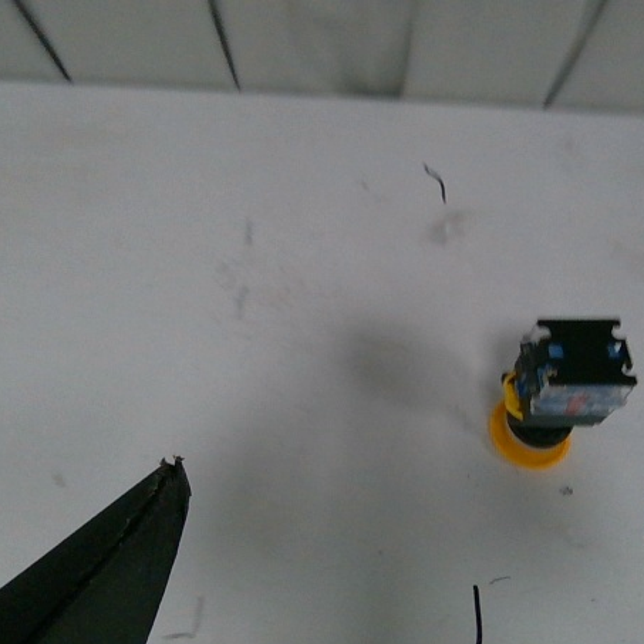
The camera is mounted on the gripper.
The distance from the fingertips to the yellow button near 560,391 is 5.6 inches.
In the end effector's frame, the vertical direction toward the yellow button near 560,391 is down.
